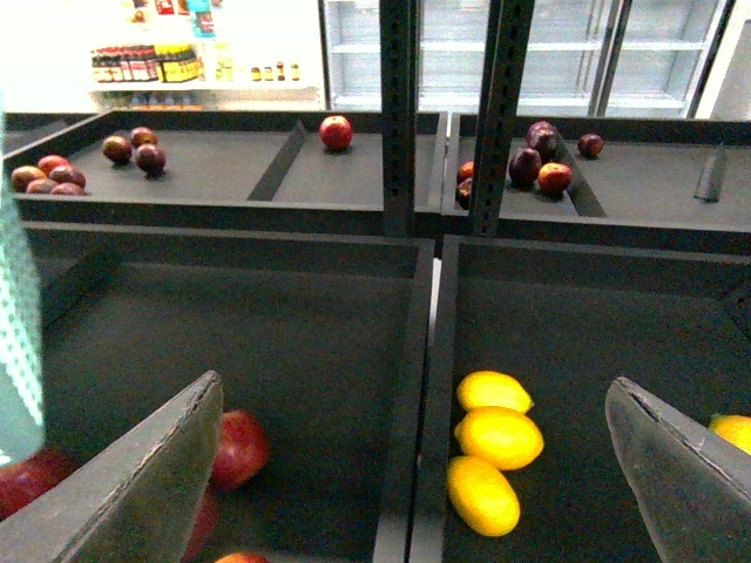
left shift needed to align gripper with the small yellow oval fruit seen at x=481, y=495? True or false? False.
In the approach direction, what's the distance between the fingertips and the small yellow oval fruit seen at x=481, y=495, in centimeters? 21.1
